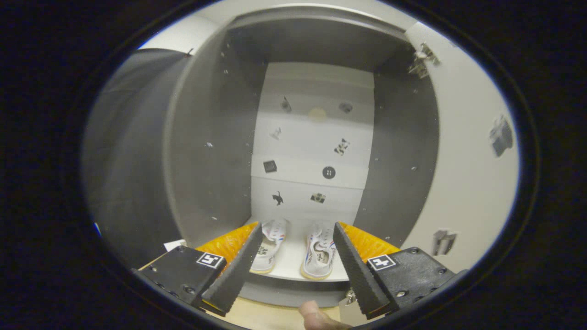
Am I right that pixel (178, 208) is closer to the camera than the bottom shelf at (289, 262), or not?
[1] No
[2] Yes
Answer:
2
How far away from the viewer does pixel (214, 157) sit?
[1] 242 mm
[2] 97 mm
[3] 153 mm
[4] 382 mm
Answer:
1
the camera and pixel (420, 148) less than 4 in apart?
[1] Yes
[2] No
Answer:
2
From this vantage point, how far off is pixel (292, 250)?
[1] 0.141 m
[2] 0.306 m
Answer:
2
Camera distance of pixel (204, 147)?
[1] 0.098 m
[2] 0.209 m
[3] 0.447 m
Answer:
2
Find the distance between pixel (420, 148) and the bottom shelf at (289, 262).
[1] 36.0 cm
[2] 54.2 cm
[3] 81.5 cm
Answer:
1
